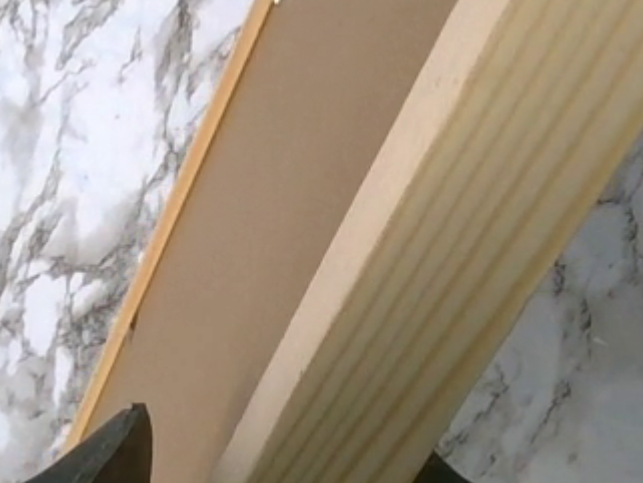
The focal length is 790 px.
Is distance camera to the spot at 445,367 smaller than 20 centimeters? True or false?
true
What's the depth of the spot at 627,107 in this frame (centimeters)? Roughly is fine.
9 centimeters
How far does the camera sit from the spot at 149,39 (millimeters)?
472 millimeters
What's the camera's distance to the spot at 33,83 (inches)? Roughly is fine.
21 inches
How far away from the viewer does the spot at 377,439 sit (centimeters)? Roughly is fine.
10 centimeters
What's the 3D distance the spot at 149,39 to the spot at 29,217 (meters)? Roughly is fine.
0.15 meters
